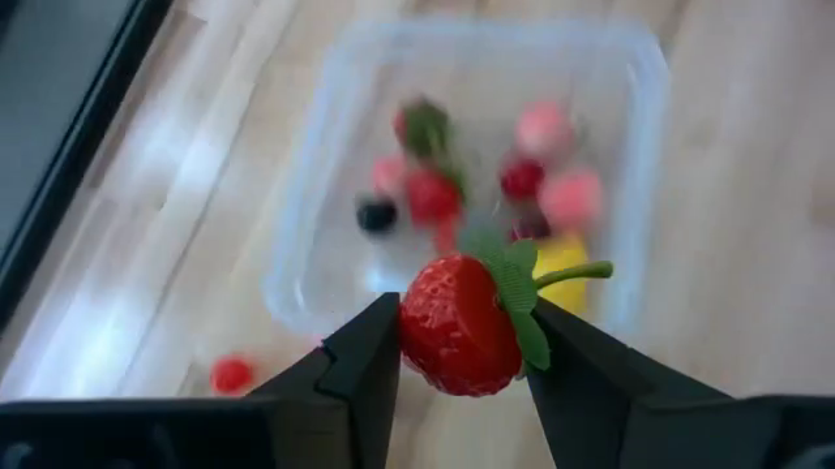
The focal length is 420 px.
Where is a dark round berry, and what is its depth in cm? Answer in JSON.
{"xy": [379, 210], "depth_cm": 25.7}
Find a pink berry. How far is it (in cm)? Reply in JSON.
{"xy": [569, 197], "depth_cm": 21.6}
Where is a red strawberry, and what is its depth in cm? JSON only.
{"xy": [459, 345], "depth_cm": 8.6}
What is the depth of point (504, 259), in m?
0.096
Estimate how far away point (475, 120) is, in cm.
27.7
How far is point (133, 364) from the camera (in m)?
0.309
